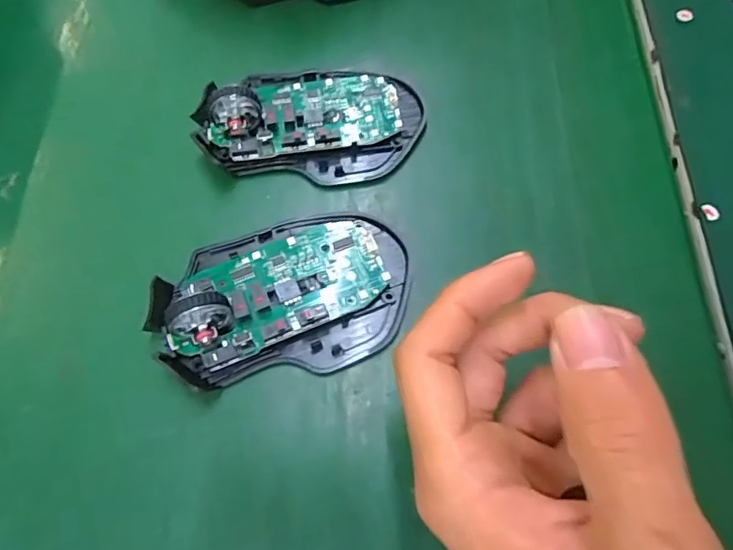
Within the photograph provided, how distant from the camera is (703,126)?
29.0 centimetres

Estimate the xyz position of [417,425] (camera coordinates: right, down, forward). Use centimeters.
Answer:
(1.4, 4.2, 14.8)

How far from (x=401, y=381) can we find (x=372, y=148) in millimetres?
150

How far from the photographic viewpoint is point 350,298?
230mm

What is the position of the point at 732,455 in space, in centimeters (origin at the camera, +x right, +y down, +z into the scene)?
(15.2, 7.6, 23.7)

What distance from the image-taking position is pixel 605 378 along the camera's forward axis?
124 millimetres

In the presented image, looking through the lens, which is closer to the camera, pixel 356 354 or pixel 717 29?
pixel 356 354

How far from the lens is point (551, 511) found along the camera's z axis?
0.439ft

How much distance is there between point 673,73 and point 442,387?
24.8cm

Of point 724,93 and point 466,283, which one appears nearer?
point 466,283

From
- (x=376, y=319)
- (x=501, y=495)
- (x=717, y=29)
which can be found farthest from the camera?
(x=717, y=29)

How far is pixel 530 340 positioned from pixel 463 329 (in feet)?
0.084

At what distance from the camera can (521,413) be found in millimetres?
177

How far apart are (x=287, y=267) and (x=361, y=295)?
0.118 ft

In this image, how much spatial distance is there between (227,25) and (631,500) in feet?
1.413

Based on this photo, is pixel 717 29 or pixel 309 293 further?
pixel 717 29

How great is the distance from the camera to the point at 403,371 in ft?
0.507

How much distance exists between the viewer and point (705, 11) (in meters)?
0.319

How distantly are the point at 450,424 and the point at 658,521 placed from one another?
51 millimetres

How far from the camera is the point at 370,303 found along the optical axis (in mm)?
231

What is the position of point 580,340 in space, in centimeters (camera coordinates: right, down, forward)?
(5.0, 1.6, 13.1)

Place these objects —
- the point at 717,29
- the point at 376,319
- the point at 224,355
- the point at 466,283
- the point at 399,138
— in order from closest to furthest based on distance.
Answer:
the point at 466,283 < the point at 224,355 < the point at 376,319 < the point at 399,138 < the point at 717,29

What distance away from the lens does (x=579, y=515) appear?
13.2cm
